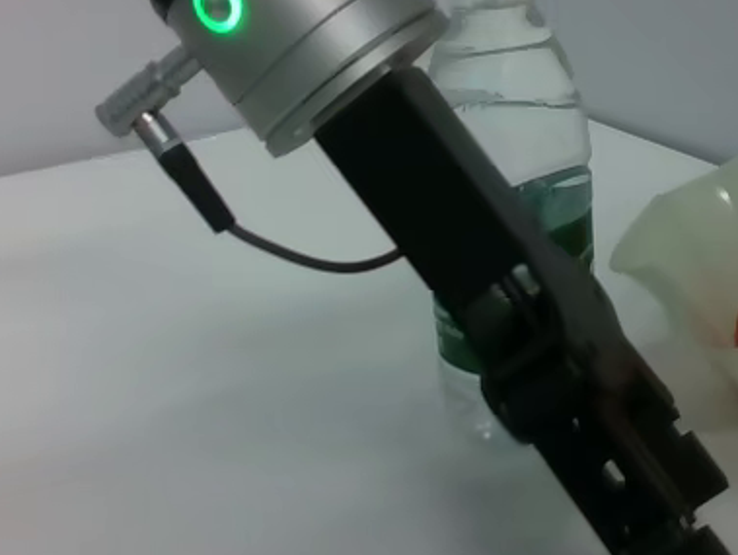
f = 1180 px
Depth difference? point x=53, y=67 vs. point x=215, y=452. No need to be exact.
377 mm

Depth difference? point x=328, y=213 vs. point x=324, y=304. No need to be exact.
120 mm

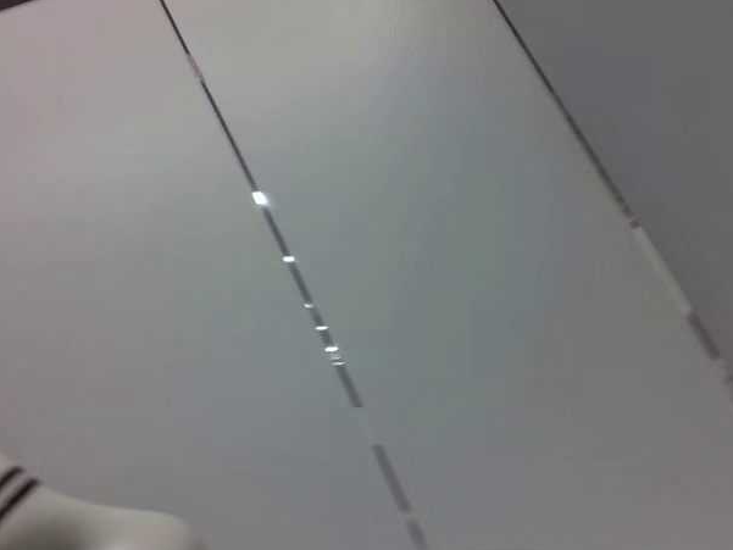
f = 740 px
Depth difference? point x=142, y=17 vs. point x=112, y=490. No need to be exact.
134 mm

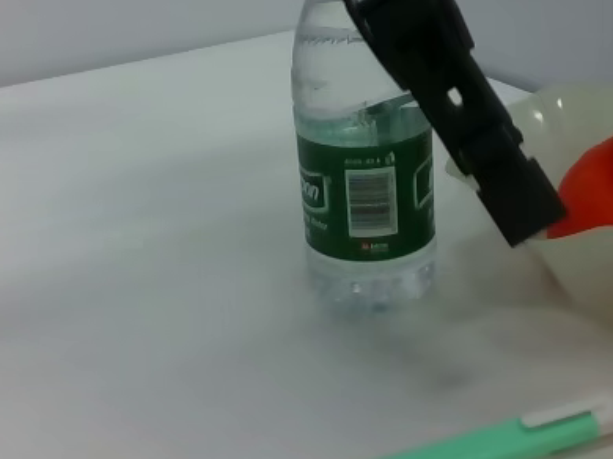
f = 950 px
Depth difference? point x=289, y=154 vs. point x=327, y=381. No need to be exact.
230 mm

